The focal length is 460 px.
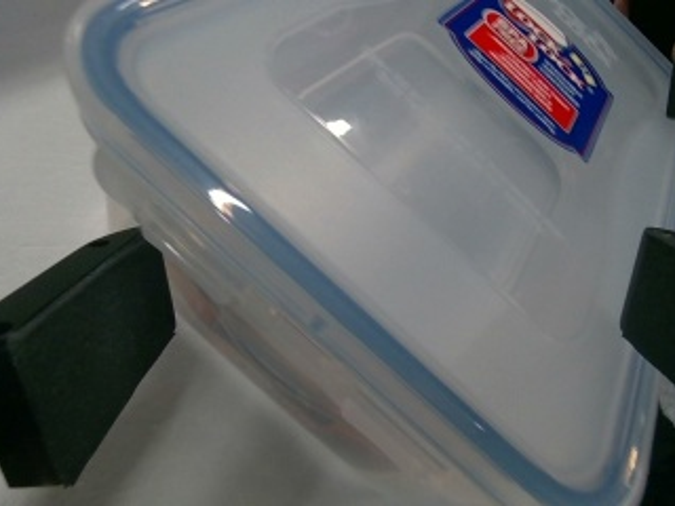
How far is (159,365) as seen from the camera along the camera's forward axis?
0.118 metres

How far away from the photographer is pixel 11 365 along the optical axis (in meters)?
0.057

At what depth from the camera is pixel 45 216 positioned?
12.3 centimetres

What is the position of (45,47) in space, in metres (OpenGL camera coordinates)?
(-0.089, 0.063, -0.144)

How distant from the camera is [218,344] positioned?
0.401 feet

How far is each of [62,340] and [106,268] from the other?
0.014 metres

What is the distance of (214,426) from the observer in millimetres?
116

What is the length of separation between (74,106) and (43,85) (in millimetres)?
10

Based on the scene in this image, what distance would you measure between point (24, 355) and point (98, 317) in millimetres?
13

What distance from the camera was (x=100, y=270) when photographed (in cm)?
7.3

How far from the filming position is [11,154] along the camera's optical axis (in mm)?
127

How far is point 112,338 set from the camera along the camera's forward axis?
74 millimetres

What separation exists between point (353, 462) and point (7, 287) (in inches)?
3.82

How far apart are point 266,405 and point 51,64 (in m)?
0.121

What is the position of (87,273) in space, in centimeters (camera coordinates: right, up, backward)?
(-3.8, -0.3, -7.2)

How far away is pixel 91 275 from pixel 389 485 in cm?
9.6

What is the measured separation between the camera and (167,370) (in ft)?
0.387

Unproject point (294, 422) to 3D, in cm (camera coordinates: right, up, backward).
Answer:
(-1.1, -4.6, -12.3)
